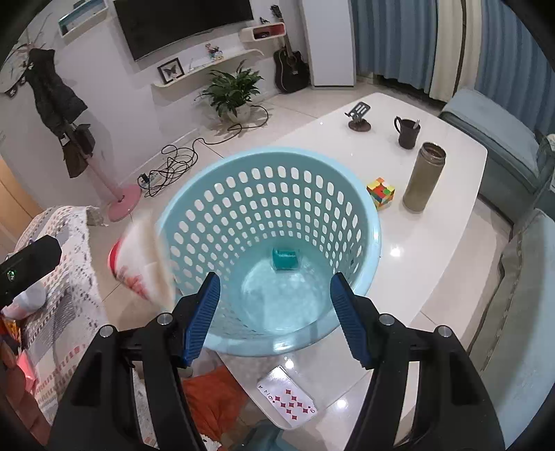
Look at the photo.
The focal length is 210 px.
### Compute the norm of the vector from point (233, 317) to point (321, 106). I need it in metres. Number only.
1.904

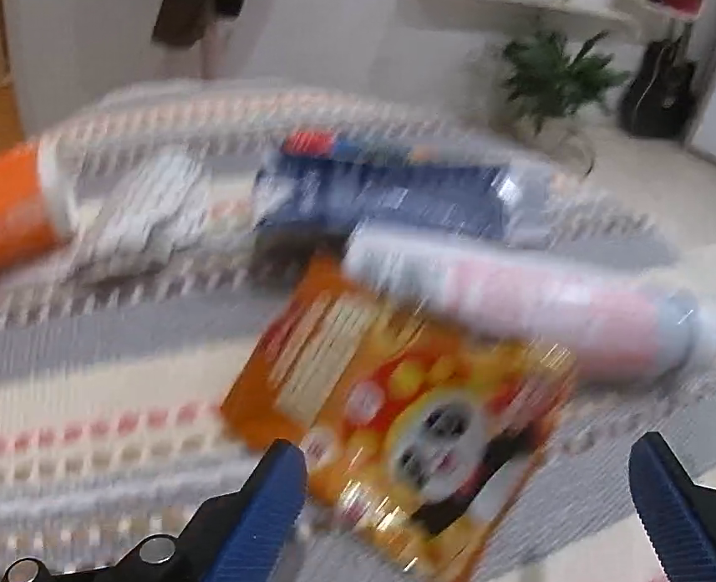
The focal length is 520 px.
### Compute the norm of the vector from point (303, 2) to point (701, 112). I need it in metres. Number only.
1.910

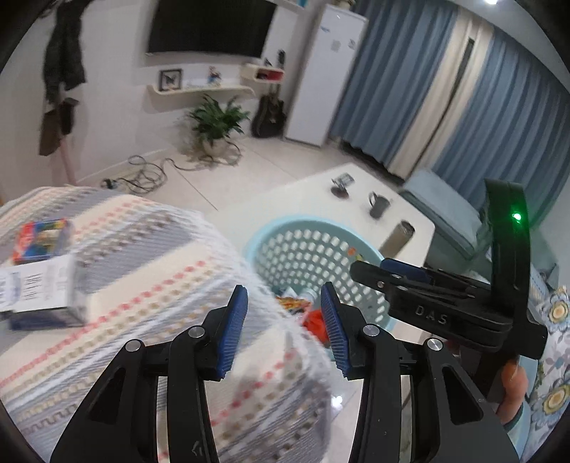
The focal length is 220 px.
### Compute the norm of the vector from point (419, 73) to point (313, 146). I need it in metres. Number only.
1.601

